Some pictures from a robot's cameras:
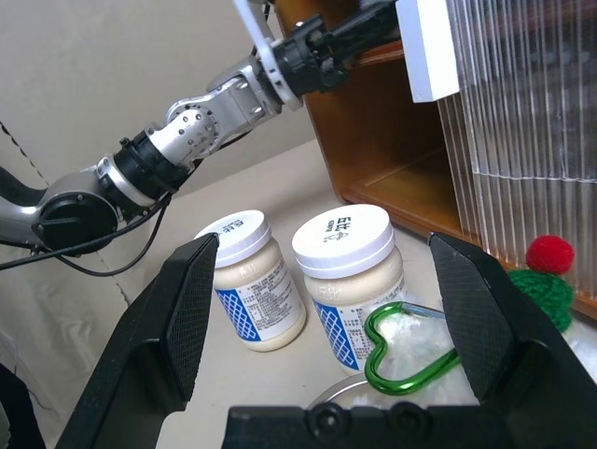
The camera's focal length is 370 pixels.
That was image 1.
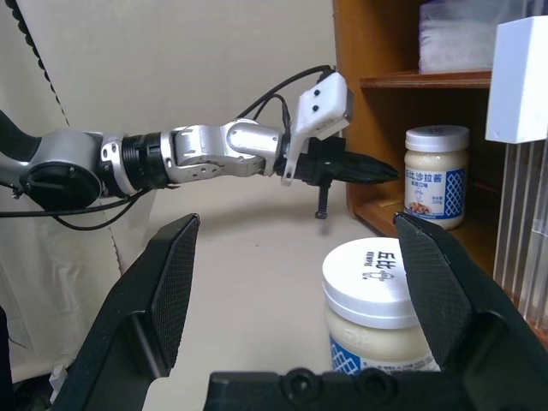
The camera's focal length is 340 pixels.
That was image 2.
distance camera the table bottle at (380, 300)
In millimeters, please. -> 138
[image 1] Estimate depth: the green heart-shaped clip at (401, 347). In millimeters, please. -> 121
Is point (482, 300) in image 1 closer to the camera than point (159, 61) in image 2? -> yes
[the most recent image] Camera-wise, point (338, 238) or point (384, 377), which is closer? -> point (384, 377)
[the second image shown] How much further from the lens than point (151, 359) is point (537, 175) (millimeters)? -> 98
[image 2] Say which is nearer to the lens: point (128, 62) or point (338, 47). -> point (338, 47)
